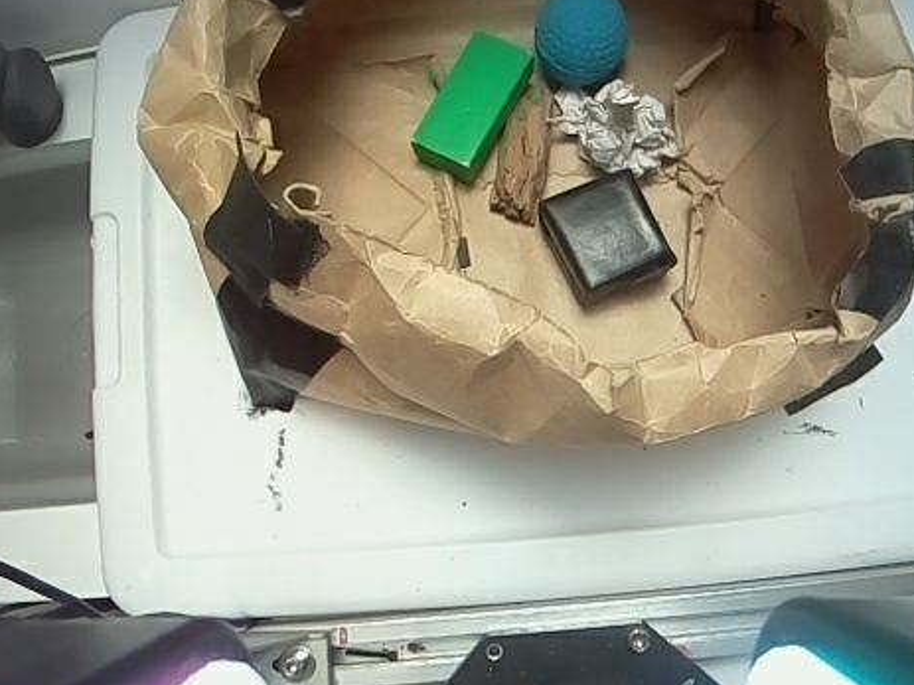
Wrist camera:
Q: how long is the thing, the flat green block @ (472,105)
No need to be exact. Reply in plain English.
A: About 65 mm, I think.
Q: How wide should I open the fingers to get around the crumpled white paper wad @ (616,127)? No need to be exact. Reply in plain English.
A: The crumpled white paper wad @ (616,127): about 42 mm.
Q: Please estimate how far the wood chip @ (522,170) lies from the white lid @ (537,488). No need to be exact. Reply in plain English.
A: Roughly 142 mm.
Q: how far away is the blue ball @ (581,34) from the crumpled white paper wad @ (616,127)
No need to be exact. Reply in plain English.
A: It comes to 43 mm.
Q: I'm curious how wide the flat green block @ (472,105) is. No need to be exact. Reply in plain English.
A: 33 mm or so.
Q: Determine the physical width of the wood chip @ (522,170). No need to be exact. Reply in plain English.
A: Looks like 24 mm.
